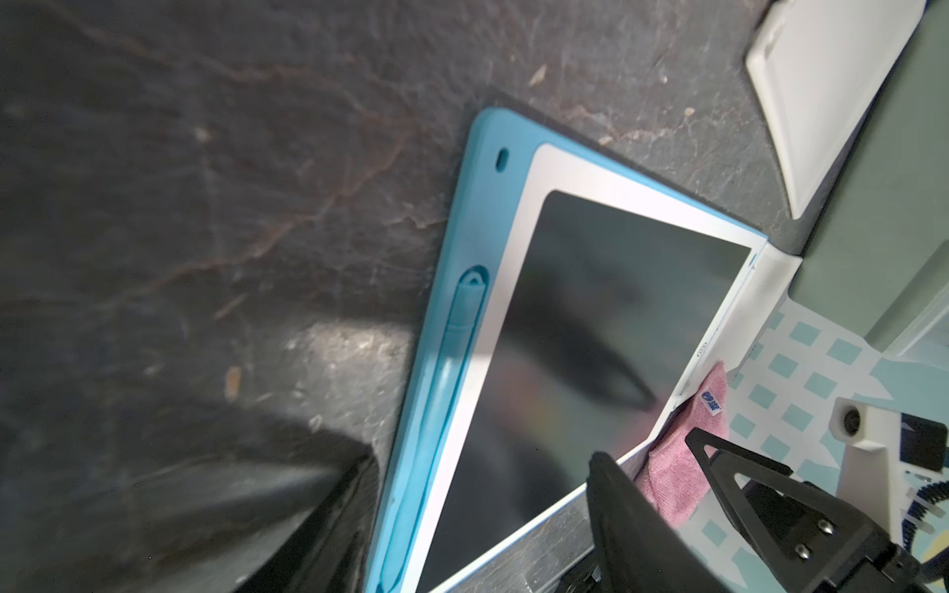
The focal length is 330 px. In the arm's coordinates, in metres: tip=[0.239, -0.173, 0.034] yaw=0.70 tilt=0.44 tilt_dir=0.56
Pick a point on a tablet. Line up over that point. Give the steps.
Tablet: pixel (591, 275)
Going straight down, the gripper lands at: (453, 427)
Gap right in the image ≈ 0.055 m
Gap up in the image ≈ 0.037 m
Image right, in the arm's axes = (cos(yaw), sin(yaw)) = (cos(0.70), sin(0.70)) = (0.765, 0.644)
Image up, in the arm's axes = (-sin(yaw), cos(yaw)) = (-0.644, 0.765)
Move = gap right × image right + gap up × image up = 0.055 × (0.765, 0.644) + 0.037 × (-0.644, 0.765) = (0.018, 0.064) m
New position = tip + move = (0.239, -0.173) + (0.018, 0.064) = (0.257, -0.109) m
Distance to move = √(0.018² + 0.064²) = 0.066 m
Lined up to begin with (within 0.02 m)? 0.066 ≥ 0.02, so no
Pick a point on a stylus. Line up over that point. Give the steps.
Stylus: pixel (469, 291)
Going straight down, the gripper lands at: (453, 427)
Gap right in the image ≈ 0.007 m
Gap up in the image ≈ 0.047 m
Image right, in the arm's axes = (cos(yaw), sin(yaw)) = (cos(0.70), sin(0.70)) = (0.765, 0.644)
Image up, in the arm's axes = (-sin(yaw), cos(yaw)) = (-0.644, 0.765)
Move = gap right × image right + gap up × image up = 0.007 × (0.765, 0.644) + 0.047 × (-0.644, 0.765) = (-0.025, 0.040) m
New position = tip + move = (0.239, -0.173) + (-0.025, 0.040) = (0.214, -0.133) m
Distance to move = √((-0.025)² + 0.040²) = 0.047 m
Lined up to begin with (within 0.02 m)? 0.047 ≥ 0.02, so no
